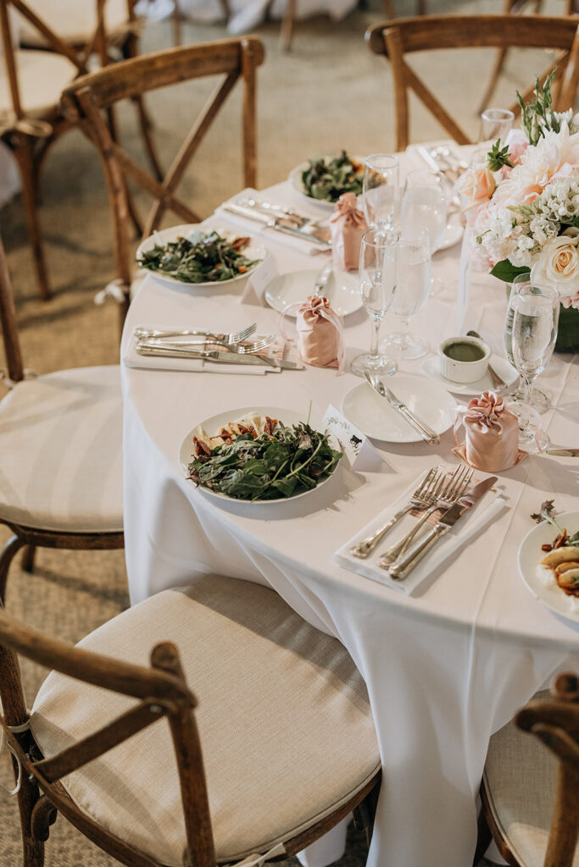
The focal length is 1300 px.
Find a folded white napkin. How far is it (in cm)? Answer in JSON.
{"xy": [403, 527], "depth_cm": 165.9}
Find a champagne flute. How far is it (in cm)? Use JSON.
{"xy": [533, 350], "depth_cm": 171.5}
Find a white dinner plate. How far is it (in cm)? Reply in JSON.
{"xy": [234, 416], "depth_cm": 182.7}
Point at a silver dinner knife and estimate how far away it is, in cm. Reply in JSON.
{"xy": [216, 356], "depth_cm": 194.4}
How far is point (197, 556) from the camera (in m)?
1.873
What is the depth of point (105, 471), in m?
2.197
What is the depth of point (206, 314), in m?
2.072
